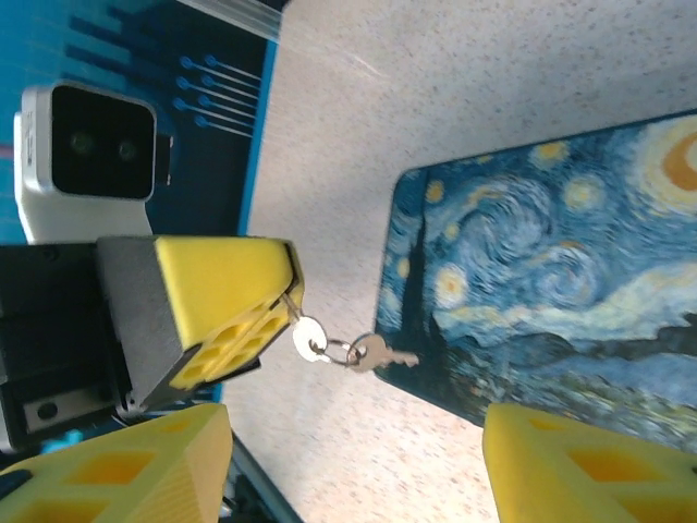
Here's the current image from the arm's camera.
Seen from the camera, which is farther off, the spot at (667,169) or the blue-and-yellow painted box at (545,294)?
The blue-and-yellow painted box at (545,294).

closer to camera: the spot at (551,287) or the spot at (327,46)?
The spot at (551,287).

the depth at the spot at (394,495)? Give it in millimetres. A rough figure will do.
338 mm.

Check if the spot at (200,274) is closer to camera than the spot at (270,125). True or false?
True.

Would you say the spot at (669,308) lies more than 100 mm from where the camera is? True or false?
True.

How far is it from the blue-and-yellow painted box at (545,294) over to the spot at (327,46)? Give it in millimetres. A rough figure will do.
507 mm.

